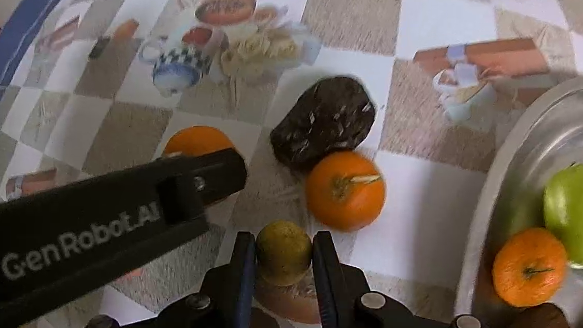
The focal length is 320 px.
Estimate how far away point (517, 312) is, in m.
0.11
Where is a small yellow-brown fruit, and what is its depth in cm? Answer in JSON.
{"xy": [284, 252], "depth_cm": 11.9}
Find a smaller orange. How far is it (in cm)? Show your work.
Location: (345, 190)
Endpoints: (317, 163), (374, 220)
Span in the image = √((374 − 317)² + (220 − 163)²) = 81 px
Actual span ≈ 3.5 cm
Distance from the camera = focal length × actual span / span in the image = 320 × 3.5 / 81 = 13.8 cm
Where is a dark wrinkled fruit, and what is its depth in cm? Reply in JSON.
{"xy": [323, 125], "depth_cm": 14.8}
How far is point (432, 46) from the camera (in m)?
0.17
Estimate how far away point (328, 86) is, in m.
0.15
